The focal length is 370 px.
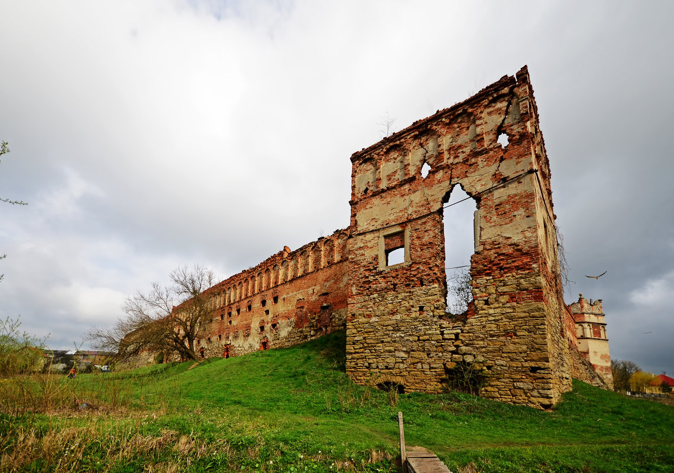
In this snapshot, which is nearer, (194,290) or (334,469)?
(334,469)

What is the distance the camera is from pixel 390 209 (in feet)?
41.4

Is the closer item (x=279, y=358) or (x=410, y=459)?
(x=410, y=459)

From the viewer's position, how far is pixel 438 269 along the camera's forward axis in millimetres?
10898

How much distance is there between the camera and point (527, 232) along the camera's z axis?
9453 millimetres

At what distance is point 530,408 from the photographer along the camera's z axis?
8297 mm

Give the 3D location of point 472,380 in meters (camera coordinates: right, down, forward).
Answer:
(3.45, 3.69, 9.42)

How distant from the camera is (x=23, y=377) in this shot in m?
6.77

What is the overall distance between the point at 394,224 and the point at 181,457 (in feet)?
29.3

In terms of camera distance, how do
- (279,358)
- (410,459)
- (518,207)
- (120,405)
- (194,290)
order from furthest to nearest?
1. (194,290)
2. (279,358)
3. (518,207)
4. (120,405)
5. (410,459)

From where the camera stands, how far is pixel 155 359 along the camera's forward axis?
96.5ft

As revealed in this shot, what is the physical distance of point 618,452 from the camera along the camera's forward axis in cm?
581

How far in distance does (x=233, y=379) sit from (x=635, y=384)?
62.3m

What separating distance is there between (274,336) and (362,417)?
13.4 meters

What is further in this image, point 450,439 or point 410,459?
point 450,439

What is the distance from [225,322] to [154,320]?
5.26 meters

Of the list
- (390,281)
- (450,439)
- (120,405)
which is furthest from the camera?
(390,281)

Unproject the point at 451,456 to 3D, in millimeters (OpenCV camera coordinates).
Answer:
(1737, 3340, 5598)

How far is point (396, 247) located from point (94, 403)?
900 centimetres

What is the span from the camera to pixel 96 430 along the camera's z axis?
17.9 ft

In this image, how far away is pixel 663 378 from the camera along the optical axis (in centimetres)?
5953

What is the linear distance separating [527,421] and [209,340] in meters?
24.5

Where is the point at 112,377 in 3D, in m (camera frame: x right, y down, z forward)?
(-5.92, 3.72, 9.70)
